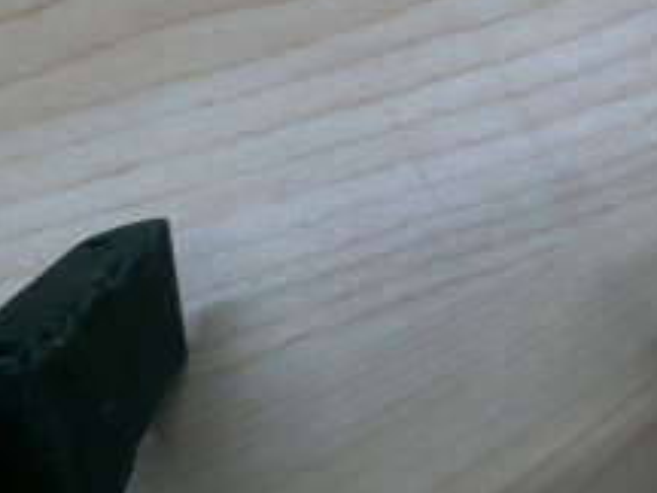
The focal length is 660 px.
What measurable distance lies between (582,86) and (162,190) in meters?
0.078

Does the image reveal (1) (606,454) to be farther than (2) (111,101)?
No

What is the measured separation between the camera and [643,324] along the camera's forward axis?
0.101 m

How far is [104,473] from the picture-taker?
0.235ft

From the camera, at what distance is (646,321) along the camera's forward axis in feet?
0.331

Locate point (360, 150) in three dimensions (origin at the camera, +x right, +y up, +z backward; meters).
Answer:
(0.006, 0.017, -0.117)

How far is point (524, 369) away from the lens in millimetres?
100

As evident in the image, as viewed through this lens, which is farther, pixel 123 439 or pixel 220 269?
pixel 220 269

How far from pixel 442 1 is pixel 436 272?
57mm

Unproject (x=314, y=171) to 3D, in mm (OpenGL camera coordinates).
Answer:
(-2, 13, -116)

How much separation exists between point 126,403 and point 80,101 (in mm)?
69

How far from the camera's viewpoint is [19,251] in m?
0.114

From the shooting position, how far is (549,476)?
0.305 feet

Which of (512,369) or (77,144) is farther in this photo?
(77,144)

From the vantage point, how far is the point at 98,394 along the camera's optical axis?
0.072 meters

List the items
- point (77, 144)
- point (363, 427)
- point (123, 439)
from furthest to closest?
point (77, 144) > point (363, 427) > point (123, 439)

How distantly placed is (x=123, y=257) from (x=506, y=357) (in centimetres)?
5.8

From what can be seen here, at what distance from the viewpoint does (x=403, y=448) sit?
96 millimetres

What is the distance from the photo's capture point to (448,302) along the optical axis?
105 millimetres

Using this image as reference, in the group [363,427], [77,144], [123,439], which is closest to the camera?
[123,439]

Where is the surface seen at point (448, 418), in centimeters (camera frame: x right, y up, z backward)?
(1.8, -2.6, -9.8)

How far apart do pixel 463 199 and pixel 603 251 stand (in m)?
0.025
